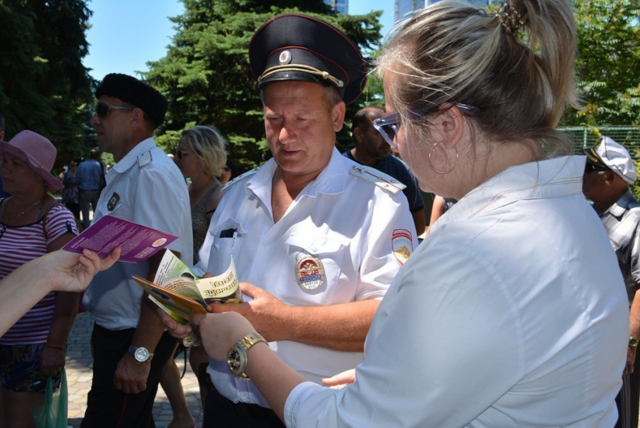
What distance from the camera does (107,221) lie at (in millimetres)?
1797

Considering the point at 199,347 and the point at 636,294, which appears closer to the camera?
the point at 636,294

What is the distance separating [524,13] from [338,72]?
1.08 meters

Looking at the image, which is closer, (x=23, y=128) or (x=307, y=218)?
(x=307, y=218)

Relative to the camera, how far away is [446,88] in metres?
1.17

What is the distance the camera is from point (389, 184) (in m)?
2.08

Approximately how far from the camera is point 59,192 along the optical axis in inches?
1160

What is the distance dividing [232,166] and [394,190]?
268 inches

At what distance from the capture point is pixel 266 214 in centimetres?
219

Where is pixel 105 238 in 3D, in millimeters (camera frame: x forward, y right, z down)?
(1881, -763, 87)

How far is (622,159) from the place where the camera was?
3.41 metres

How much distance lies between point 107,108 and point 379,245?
2272 mm

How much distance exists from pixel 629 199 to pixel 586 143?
697 cm

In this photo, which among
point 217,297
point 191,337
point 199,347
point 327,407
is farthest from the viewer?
point 199,347

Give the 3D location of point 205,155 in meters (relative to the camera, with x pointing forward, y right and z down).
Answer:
(4.77, -1.03, -0.53)

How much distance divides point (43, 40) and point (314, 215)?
63.4 ft

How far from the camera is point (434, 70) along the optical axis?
1.19 meters

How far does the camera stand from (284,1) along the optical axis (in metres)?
19.8

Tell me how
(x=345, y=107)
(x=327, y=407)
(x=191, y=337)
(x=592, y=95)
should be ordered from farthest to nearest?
1. (x=592, y=95)
2. (x=345, y=107)
3. (x=191, y=337)
4. (x=327, y=407)

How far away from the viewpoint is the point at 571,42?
1236 mm

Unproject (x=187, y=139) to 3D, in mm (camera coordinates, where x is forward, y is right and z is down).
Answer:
(4930, -1234, -699)

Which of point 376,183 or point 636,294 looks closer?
point 376,183

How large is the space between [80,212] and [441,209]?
12146mm
